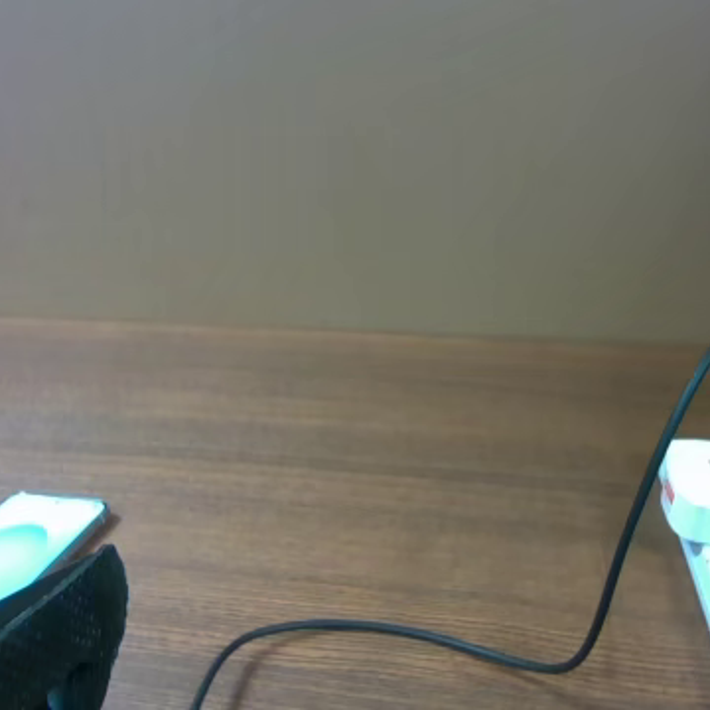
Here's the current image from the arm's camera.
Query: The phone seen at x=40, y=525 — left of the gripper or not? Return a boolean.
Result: True
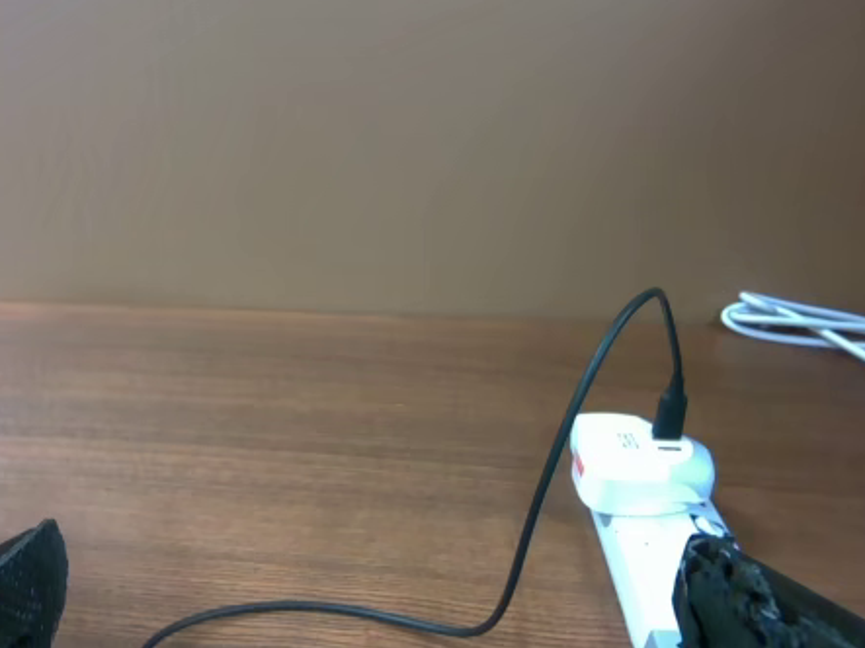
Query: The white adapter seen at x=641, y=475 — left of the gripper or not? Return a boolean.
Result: False
